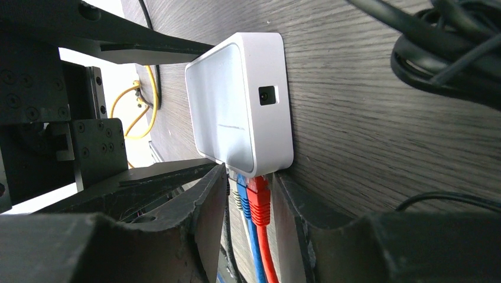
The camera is 78mm above the table.
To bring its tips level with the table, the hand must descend 18mm.
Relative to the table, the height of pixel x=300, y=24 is 0mm.
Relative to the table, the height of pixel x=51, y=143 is 112mm.
